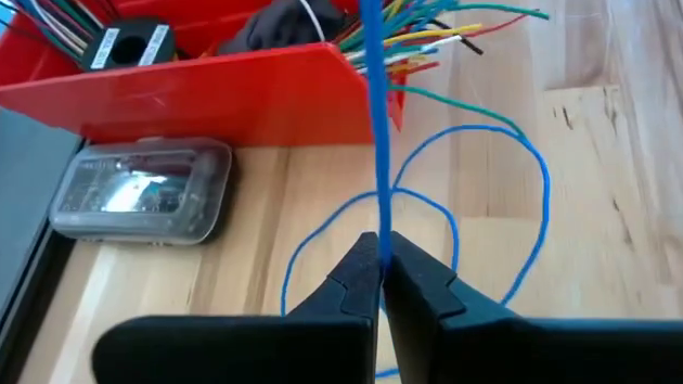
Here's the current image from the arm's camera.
* **depth reading for the red bin at (200,88):** 19 centimeters
* **pixel (144,114) or pixel (13,281) farther away:** Pixel (13,281)
* **the black tape roll at (130,45) camera depth:** 24 centimeters
